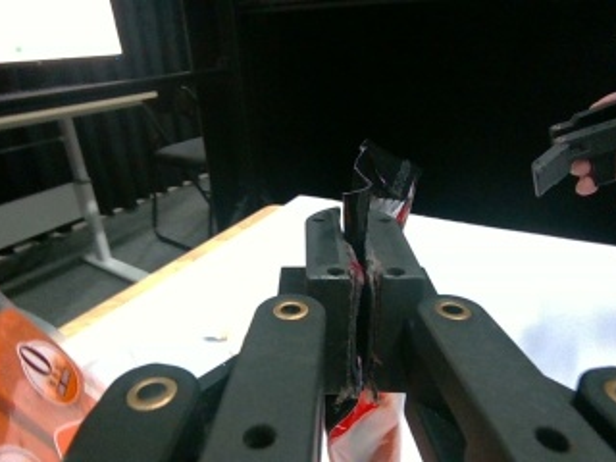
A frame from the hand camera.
the point at (199,243) minus the point at (584,401) depth - 199 centimetres
the point at (241,181) minus the point at (68,93) depth - 61 centimetres
the point at (174,149) minus the point at (355,347) depth - 184 centimetres
the point at (536,214) depth - 115 centimetres
